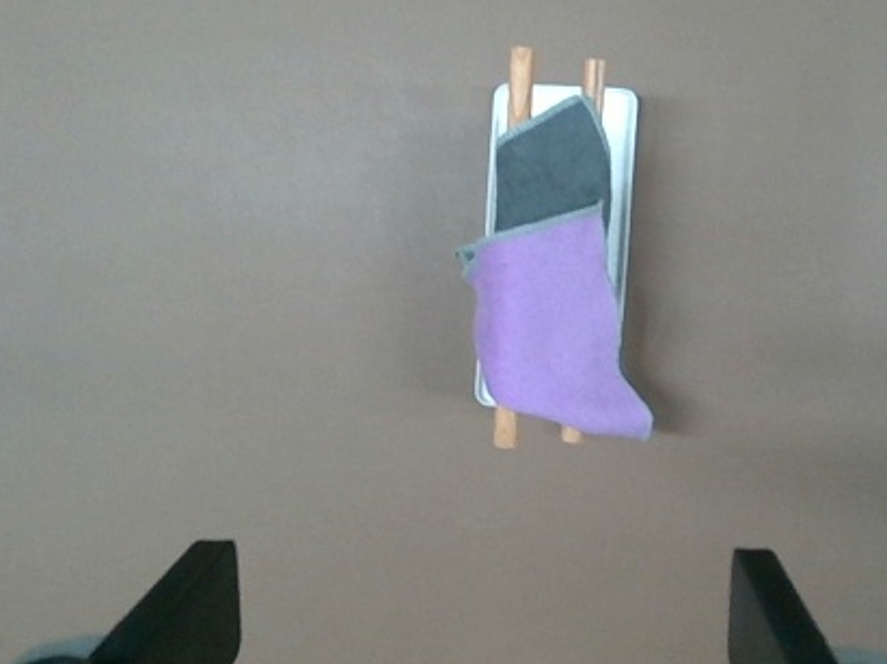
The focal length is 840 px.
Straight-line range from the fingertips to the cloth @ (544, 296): 34.4cm.
